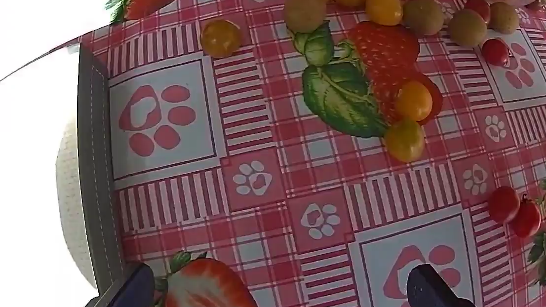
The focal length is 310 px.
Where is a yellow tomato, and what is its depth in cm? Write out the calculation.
Location: (403, 139)
Edges: (398, 121), (411, 161)
Span in the image = sqrt((411 - 398)^2 + (161 - 121)^2) = 42 px
Physical span ≈ 2.1 cm
Depth = focal length * physical span / span in the image = 310 * 2.1 / 42 = 15.5 cm
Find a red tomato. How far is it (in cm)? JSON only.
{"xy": [504, 202], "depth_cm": 13.6}
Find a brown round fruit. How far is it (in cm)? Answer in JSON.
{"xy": [466, 25], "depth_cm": 15.0}
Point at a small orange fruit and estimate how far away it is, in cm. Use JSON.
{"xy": [384, 8], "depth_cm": 15.4}
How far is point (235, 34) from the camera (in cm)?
15.9
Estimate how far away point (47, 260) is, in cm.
14.5
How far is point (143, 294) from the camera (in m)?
0.096
